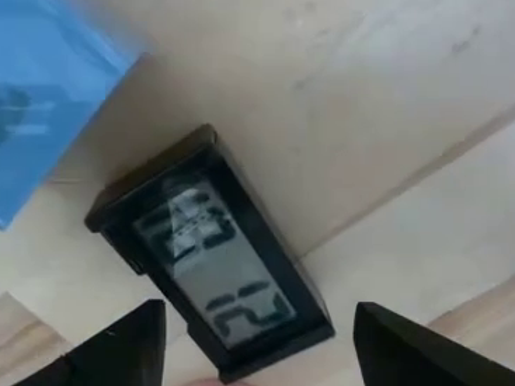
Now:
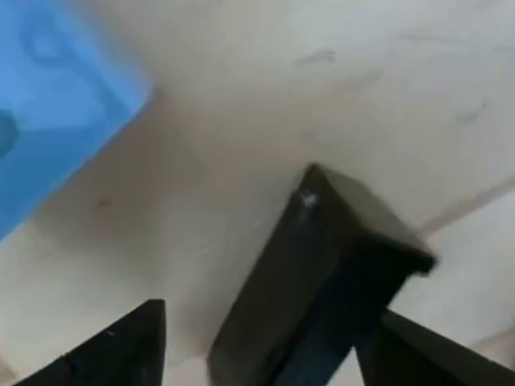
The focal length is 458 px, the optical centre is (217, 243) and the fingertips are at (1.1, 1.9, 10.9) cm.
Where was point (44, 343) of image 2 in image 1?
[79, 310]
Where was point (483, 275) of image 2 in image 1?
[500, 208]
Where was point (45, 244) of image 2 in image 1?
[66, 206]
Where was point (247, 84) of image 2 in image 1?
[236, 42]
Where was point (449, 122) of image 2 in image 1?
[443, 54]
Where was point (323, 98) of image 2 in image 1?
[311, 47]
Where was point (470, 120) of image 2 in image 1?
[463, 47]
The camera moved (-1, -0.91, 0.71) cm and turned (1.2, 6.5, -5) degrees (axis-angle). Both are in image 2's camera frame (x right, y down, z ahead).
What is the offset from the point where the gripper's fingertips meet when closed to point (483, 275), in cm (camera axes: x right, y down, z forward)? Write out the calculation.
In image 1: (500, 208)
Lens distortion: small
Without the rotation = (500, 208) rotated by (-1.2, -6.5, 5) degrees = (434, 241)
Disparity in x = 434 - 483 = -49 px
Pixels from centre = 434 - 217 = 217 px
Depth = (focal length · move right - pixels from centre · move ahead) / disparity = (458 · (-1) - 217 · 0.71) / (-49) = (-458 - 154.07) / (-49) = -612.07 / (-49) = 12.5 cm
Right of the camera = (x - centre x) · depth / focal length = (483 - 217) · 12.5 / 458 = 7.3 cm
Down from the camera = (y - centre y) · depth / focal length = (275 - 243) · 12.5 / 458 = 0.9 cm
From the fingertips = (right, down, depth) - fingertips = (7.3, 0.9, 12.5) - (1.1, 1.9, 10.9) = (6.2, -1.0, 1.6) cm
Between the fingers? no
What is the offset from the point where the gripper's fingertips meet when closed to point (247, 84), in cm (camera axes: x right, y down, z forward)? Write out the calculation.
In image 1: (236, 42)
Lens distortion: small
Without the rotation = (236, 42) rotated by (-1.2, -6.5, 5) degrees = (201, 54)
Disparity in x = 201 - 247 = -46 px
Pixels from centre = 201 - 217 = -16 px
Depth = (focal length · move right - pixels from centre · move ahead) / disparity = (458 · (-1) - (-16) · 0.71) / (-46) = (-458 - (-11.36)) / (-46) = -446.64 / (-46) = 9.7 cm
Right of the camera = (x - centre x) · depth / focal length = (247 - 217) · 9.7 / 458 = 0.6 cm
Down from the camera = (y - centre y) · depth / focal length = (84 - 243) · 9.7 / 458 = -3.4 cm
From the fingertips = (right, down, depth) - fingertips = (0.6, -3.4, 9.7) - (1.1, 1.9, 10.9) = (-0.5, -5.3, -1.2) cm
Between the fingers? no
